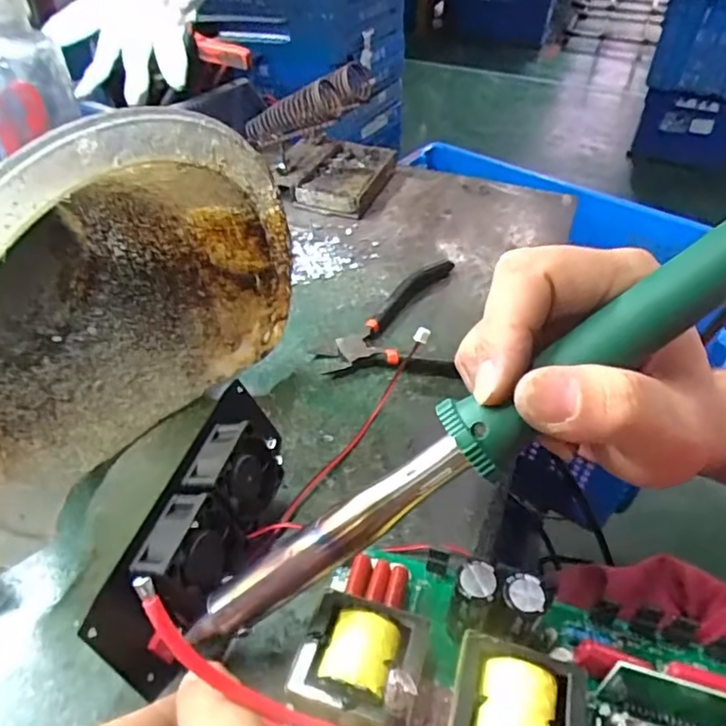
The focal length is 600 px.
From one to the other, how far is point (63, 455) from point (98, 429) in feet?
0.09

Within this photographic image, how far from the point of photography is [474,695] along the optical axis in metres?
0.22

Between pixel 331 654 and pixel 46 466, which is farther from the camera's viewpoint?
pixel 46 466

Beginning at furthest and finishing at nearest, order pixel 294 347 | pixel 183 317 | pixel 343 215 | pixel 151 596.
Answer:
1. pixel 343 215
2. pixel 294 347
3. pixel 183 317
4. pixel 151 596

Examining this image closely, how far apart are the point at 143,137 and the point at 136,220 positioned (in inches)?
4.18

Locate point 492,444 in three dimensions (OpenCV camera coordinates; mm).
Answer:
(43, 27, 201)

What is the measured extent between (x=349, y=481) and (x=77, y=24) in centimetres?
50.0

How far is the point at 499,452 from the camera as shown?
0.659 ft

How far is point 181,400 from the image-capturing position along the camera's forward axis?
36.5 cm

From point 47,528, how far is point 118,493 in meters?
0.05

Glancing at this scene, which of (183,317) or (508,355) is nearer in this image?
(508,355)

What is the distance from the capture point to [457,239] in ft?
1.71

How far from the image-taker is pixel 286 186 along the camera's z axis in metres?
0.55

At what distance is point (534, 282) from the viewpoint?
0.20 meters

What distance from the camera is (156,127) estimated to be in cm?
23.2

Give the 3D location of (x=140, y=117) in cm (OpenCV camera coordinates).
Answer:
(-8.4, -9.3, 22.3)

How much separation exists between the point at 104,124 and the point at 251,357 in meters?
0.18

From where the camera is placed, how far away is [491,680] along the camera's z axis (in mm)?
225

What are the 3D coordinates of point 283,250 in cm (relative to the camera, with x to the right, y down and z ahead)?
(-4.6, -6.4, 33.9)

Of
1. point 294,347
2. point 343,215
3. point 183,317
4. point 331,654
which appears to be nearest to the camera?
point 331,654

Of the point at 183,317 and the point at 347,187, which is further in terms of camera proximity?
the point at 347,187

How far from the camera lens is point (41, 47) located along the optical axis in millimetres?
434

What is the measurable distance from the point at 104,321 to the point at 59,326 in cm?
3.0
